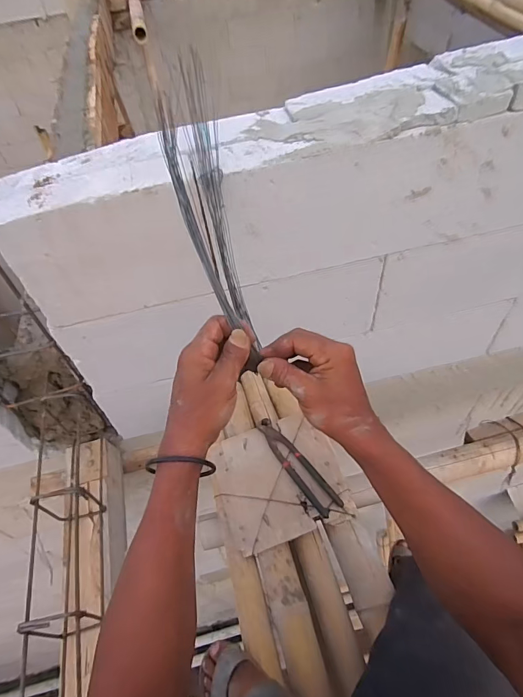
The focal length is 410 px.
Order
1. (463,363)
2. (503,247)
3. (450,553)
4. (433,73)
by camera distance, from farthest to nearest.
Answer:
(463,363) > (503,247) > (433,73) > (450,553)

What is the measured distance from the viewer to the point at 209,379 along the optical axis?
1.118 feet

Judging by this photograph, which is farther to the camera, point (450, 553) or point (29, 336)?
point (29, 336)

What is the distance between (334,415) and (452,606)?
20.4 centimetres

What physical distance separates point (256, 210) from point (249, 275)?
0.114 meters

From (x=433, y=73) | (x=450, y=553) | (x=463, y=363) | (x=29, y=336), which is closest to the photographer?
(x=450, y=553)

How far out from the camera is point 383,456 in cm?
34.6

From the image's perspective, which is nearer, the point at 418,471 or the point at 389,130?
the point at 418,471

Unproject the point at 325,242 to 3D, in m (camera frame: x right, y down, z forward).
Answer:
(0.108, -0.174, 0.711)

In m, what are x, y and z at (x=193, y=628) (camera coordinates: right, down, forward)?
(-0.059, 0.242, 0.325)

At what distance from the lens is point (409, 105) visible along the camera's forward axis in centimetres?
61.0

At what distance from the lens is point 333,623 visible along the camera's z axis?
0.590 metres

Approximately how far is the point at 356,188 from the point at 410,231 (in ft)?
0.500

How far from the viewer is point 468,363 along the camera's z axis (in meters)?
1.122

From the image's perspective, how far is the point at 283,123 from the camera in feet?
2.106

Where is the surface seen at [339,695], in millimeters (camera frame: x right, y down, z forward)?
(112, 502, 531)

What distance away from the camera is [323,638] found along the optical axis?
590 millimetres

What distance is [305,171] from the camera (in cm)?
60.9

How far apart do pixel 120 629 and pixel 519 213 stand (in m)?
0.856

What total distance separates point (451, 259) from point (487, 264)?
9.5 centimetres

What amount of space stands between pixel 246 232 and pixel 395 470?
1.452ft

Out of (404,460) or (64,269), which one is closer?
(404,460)

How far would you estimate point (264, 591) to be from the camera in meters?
0.625
